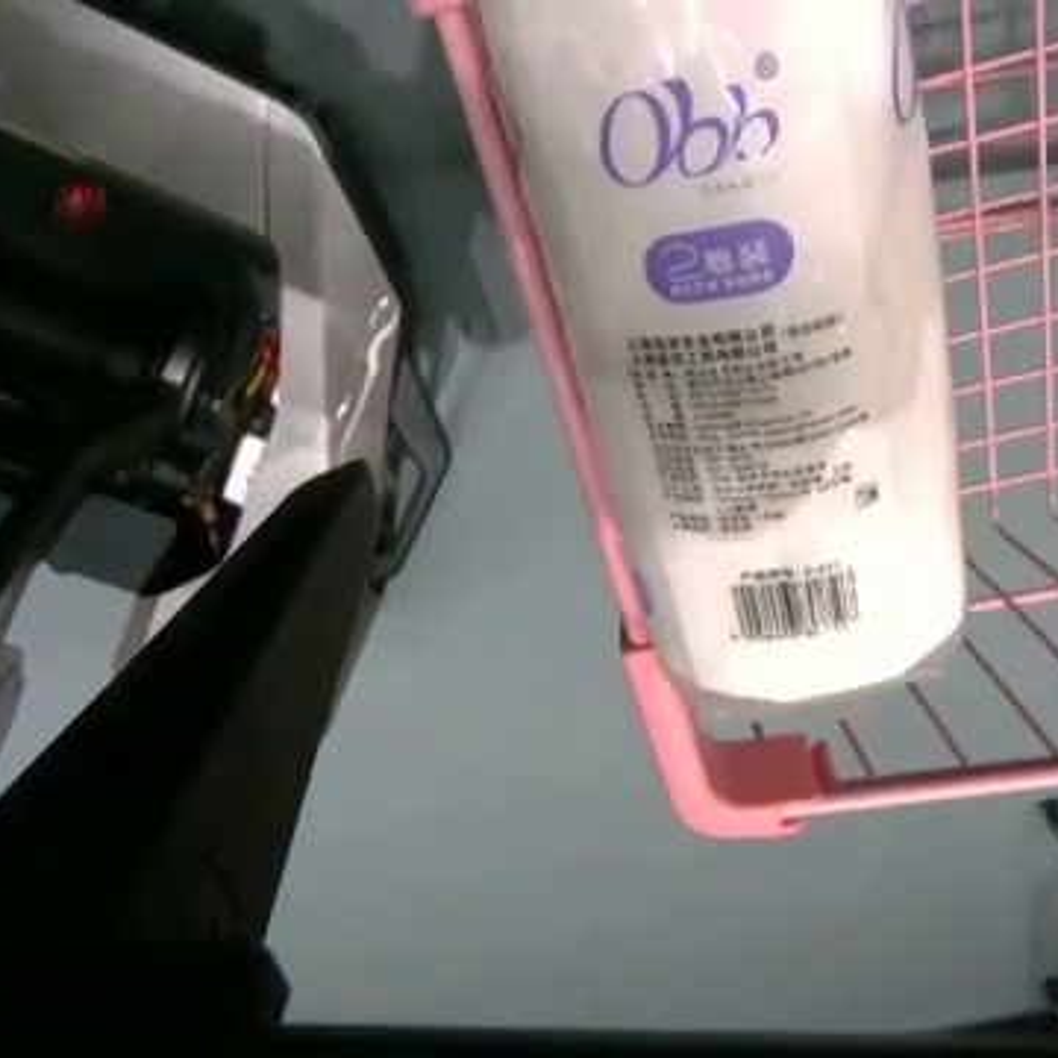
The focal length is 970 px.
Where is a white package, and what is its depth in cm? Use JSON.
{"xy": [712, 116], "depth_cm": 16.3}
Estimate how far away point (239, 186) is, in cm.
66.1
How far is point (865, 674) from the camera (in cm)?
22.2
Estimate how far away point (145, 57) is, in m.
0.619
